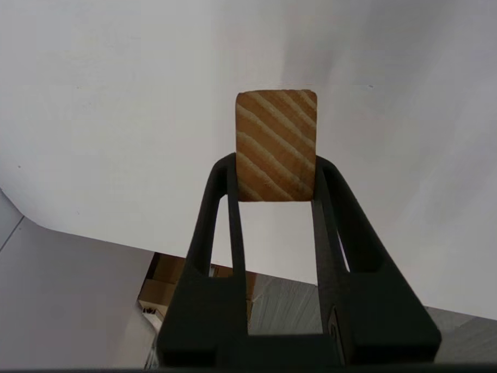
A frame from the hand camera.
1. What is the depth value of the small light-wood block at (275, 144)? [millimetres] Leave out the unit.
109
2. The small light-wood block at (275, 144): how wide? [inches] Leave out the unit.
1
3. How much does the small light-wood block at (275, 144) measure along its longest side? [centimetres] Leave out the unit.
3
